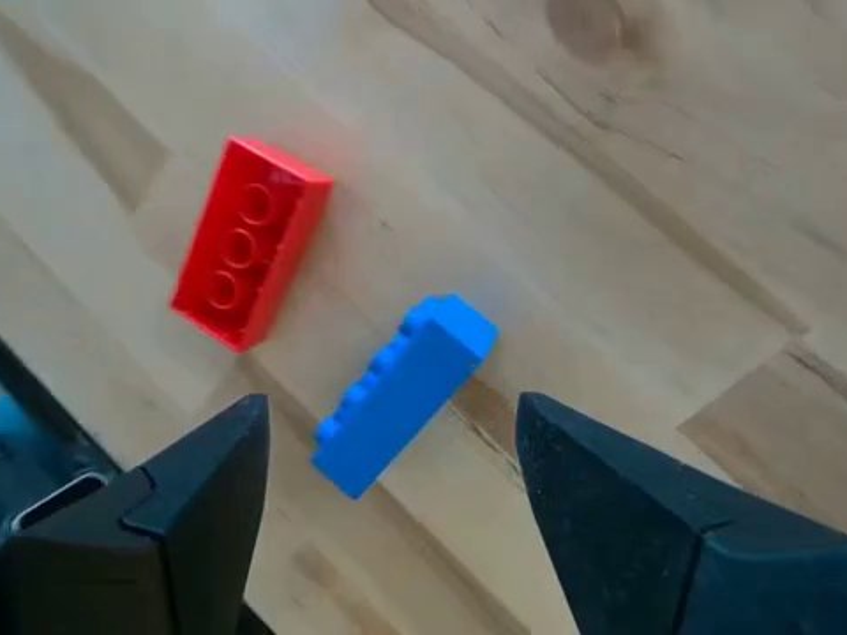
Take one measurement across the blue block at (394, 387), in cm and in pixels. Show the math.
Real span: about 2.3 cm
Opposite edges: (369, 365), (430, 419)
Apparent span = sqrt((430 - 369)^2 + (419 - 365)^2) = 81 px
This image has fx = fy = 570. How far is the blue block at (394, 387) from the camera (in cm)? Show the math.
Depth = focal length * real span / apparent span = 570 * 2.3 / 81 = 16.2 cm
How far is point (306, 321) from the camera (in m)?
0.207
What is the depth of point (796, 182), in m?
0.146
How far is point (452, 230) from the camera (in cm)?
18.1
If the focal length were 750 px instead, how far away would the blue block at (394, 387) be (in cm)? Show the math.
Depth = focal length * real span / apparent span = 750 * 2.3 / 81 = 21.3 cm
